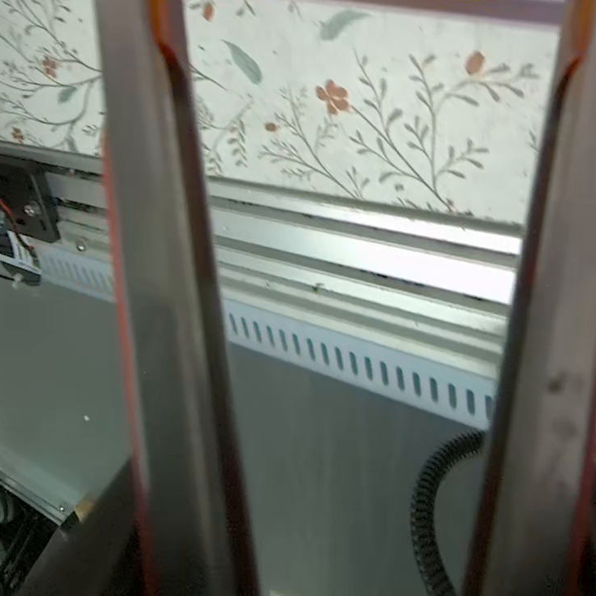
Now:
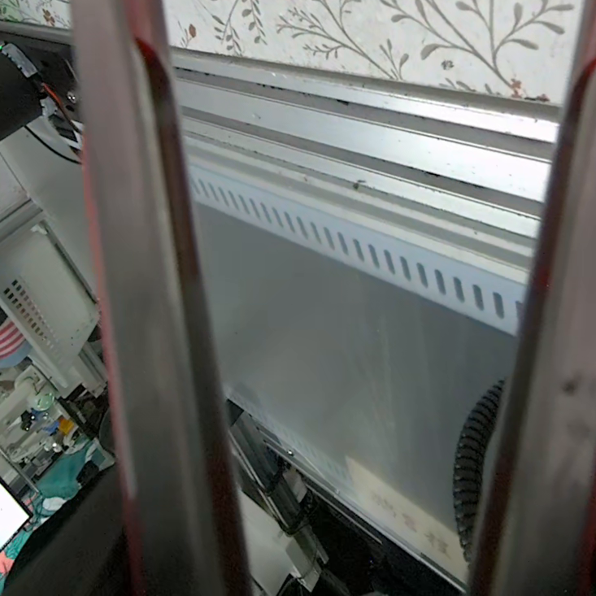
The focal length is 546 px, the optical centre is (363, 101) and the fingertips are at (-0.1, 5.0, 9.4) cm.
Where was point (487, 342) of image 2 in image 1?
[422, 428]
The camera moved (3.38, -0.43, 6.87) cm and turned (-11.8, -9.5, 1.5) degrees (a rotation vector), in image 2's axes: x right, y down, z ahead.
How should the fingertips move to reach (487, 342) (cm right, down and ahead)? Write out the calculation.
Same point in image 1: (422, 428)
Lens distortion: small, but non-square pixels can throw off triangulation
Depth ≈ 29.1 cm
Right of the camera ≈ 6.6 cm
Down from the camera ≈ 12.0 cm
From the fingertips = (right, down, depth) − fingertips = (6.6, 12.0, 29.1) − (-0.1, 5.0, 9.4) = (6.7, 7.0, 19.7) cm
Would closing now pinch that exact spot? no
